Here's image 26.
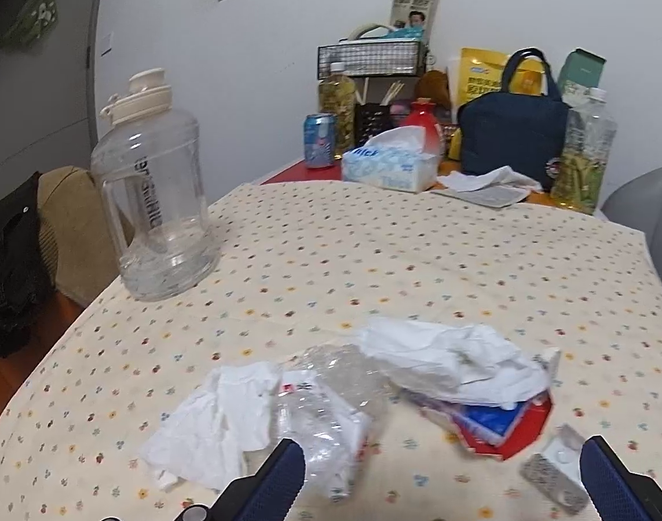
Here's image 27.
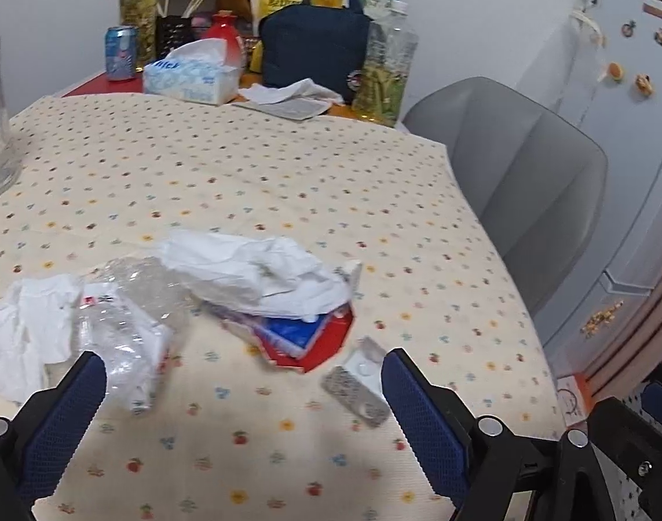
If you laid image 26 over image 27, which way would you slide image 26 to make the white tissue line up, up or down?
up

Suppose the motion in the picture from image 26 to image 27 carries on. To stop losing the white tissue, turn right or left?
left

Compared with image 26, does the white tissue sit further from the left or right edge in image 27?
right

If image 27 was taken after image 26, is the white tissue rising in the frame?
yes

